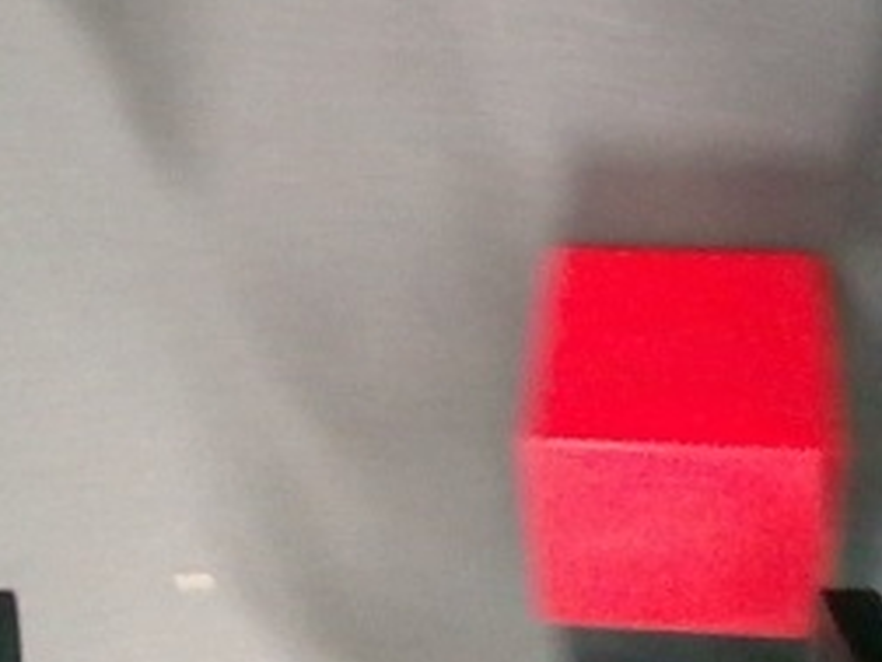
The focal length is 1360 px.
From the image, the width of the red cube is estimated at 35 millimetres.
